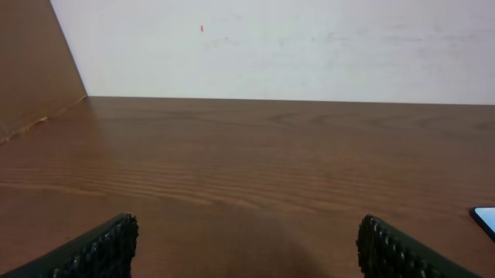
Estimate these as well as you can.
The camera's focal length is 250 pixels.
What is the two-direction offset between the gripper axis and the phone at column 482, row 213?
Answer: Right: 27.3 centimeters, then down: 13.4 centimeters.
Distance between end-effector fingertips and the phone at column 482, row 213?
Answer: 34.0 centimeters.
